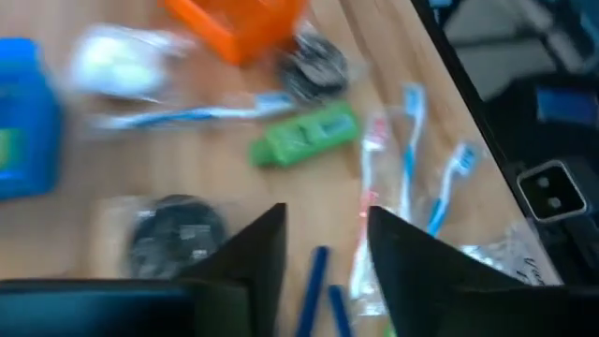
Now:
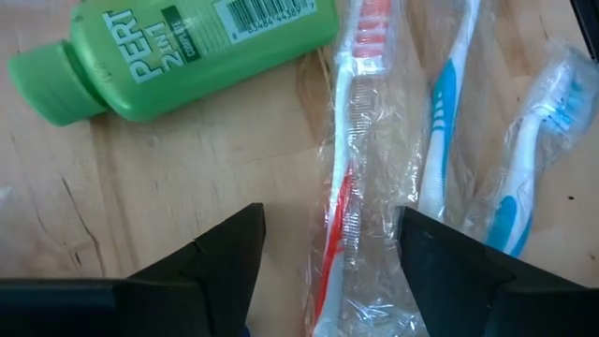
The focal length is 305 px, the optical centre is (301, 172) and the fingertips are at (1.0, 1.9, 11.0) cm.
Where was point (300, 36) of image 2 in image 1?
[346, 135]
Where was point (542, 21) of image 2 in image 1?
[456, 124]
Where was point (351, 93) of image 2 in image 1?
[370, 157]
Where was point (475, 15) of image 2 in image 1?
[420, 126]
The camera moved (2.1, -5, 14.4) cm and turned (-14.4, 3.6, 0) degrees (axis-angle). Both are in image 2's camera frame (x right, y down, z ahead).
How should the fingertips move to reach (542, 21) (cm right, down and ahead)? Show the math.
Same point in image 1: (456, 124)
Lens distortion: small
Corrected for the turn = (456, 124) rotated by (14.4, -3.6, 0) degrees = (443, 43)
Disparity in x = 443 - 542 = -99 px
Pixels from centre = 443 - 301 = 142 px
Depth = (focal length * move right - pixels from centre * move ahead) / disparity = (305 * 2.1 - 142 * 14.4) / (-99) = (640.5 - 2044.8) / (-99) = -1404.3 / (-99) = 14.2 cm
Right of the camera ≈ 11.4 cm
Down from the camera ≈ -7.0 cm
From the fingertips = (right, down, depth) - fingertips = (11.4, -7.0, 14.2) - (1.0, 1.9, 11.0) = (10.4, -8.9, 3.2) cm
Between the fingers? no
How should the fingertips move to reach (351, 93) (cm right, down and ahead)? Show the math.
Same point in image 1: (370, 157)
Lens distortion: small, but the point shifts too little to triangulate reliably
Depth by eye ≈ 10.9 cm
Right of the camera = (x - centre x) * depth / focal length = (351 - 301) * 10.9 / 305 = 1.8 cm
Down from the camera = (y - centre y) * depth / focal length = (93 - 172) * 10.9 / 305 = -2.8 cm
From the fingertips = (right, down, depth) - fingertips = (1.8, -2.8, 10.9) - (1.0, 1.9, 11.0) = (0.8, -4.7, -0.1) cm
Between the fingers? no
